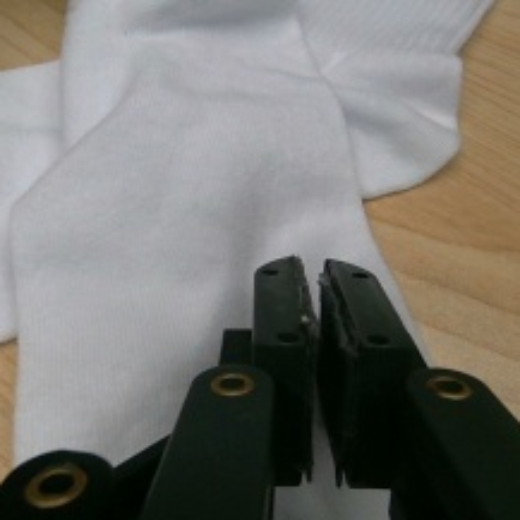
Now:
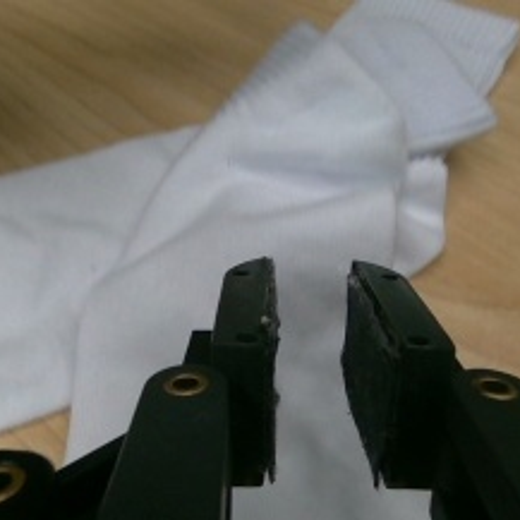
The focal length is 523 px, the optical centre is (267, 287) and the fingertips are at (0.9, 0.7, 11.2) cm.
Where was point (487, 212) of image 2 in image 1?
[497, 141]
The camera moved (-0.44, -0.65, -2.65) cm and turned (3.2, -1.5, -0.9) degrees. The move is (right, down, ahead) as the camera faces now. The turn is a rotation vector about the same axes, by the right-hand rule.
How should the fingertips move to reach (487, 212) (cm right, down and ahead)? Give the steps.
In image 1: (497, 141)
Lens distortion: small
Corrected for the turn = (497, 141) rotated by (-3.2, 1.5, 0.9) degrees = (512, 174)
Disparity in y = 174 - 212 = -38 px
Pixels from centre = 174 - 287 = -113 px
Depth = (focal length · move down - pixels from centre · move ahead) / disparity = (523 · (-0.65) - (-113) · (-2.65)) / (-38) = (-339.95 - 299.45) / (-38) = -639.4 / (-38) = 16.8 cm
Right of the camera = (x - centre x) · depth / focal length = (487 - 267) · 16.8 / 523 = 7.1 cm
Down from the camera = (y - centre y) · depth / focal length = (212 - 287) · 16.8 / 523 = -2.4 cm
From the fingertips = (right, down, depth) - fingertips = (7.1, -2.4, 16.8) - (0.9, 0.7, 11.2) = (6.2, -3.1, 5.6) cm
If I closed now, would that point be between the fingertips? no
